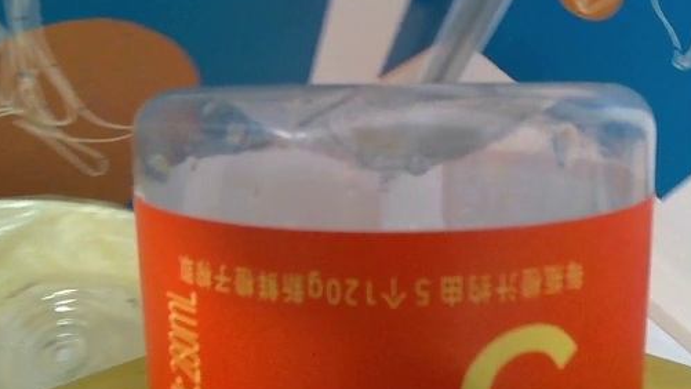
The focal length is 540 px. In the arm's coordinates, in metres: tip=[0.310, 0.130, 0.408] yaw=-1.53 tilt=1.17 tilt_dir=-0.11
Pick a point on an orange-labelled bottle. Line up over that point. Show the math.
Orange-labelled bottle: pixel (395, 331)
Going straight down, the gripper lands at: (397, 366)
Gap right in the image ≈ -0.016 m
Gap up in the image ≈ -0.013 m, after correcting for the viewing angle (in raw pixels, the point is above the landing spot)
Image right, in the arm's axes = (cos(yaw), sin(yaw)) = (cos(-1.53), sin(-1.53)) = (0.041, -0.999)
Image up, in the arm's axes = (-sin(yaw), cos(yaw)) = (0.999, 0.041)
Move = gap right × image right + gap up × image up = -0.016 × (0.041, -0.999) + (-0.013) × (0.999, 0.041) = (-0.014, 0.015) m
Target = tip + move = (0.310, 0.130) + (-0.014, 0.015) = (0.296, 0.145) m
Distance to move = √((-0.014)² + 0.015²) = 0.021 m
Lined up to begin with (within 0.02 m)? 0.021 ≥ 0.02, so no
